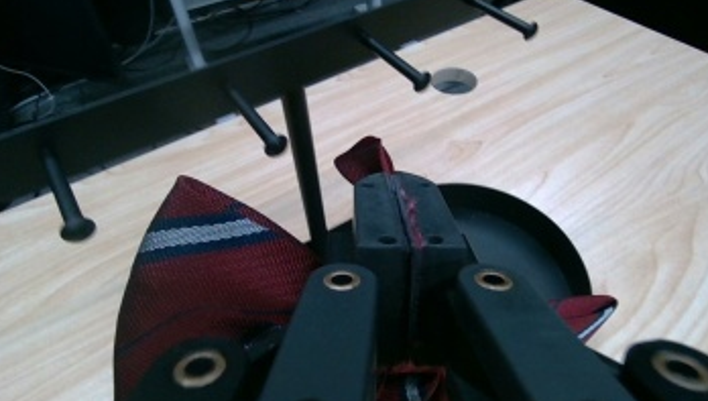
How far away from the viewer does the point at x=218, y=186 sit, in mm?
393 millimetres from the camera.
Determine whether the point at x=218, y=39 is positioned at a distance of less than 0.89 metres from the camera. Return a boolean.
false
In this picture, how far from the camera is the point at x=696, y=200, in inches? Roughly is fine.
Roughly 14 inches.
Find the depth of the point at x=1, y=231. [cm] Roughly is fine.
Depth: 37 centimetres.
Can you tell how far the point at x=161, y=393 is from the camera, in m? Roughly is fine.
Its depth is about 0.05 metres.
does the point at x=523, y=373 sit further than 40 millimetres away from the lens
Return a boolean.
true
